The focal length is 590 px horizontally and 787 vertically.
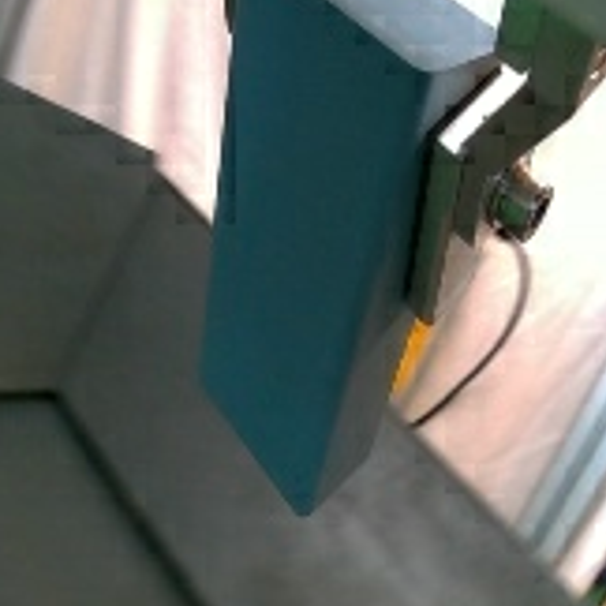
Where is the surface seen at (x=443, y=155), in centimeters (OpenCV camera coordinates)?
(2.7, -2.1, 11.2)

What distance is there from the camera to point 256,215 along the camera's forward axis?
144mm

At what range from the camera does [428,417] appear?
59.2cm

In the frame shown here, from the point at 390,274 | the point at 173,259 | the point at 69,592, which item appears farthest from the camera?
the point at 173,259

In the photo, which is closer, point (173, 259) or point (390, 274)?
point (390, 274)

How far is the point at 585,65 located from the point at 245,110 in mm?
74

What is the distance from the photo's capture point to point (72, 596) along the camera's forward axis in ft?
1.255

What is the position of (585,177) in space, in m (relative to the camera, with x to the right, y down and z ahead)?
(0.269, -0.089, 0.552)

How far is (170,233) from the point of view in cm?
61.6

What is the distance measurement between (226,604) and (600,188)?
0.432 meters

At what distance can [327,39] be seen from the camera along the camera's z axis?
114 millimetres

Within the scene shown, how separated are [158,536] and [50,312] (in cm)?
18.5

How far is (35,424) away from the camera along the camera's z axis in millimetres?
489

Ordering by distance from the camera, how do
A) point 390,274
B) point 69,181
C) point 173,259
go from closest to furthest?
point 390,274, point 69,181, point 173,259

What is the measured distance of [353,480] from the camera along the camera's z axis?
1.578 ft

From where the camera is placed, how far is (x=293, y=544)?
1.488ft

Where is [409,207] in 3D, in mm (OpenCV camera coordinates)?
(22, -15, 122)

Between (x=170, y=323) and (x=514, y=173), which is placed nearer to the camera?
(x=514, y=173)

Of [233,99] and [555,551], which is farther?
[555,551]

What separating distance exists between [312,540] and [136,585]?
13.3 centimetres

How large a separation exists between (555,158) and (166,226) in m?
0.397

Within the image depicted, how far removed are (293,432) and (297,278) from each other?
33 mm

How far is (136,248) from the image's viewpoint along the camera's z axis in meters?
0.605
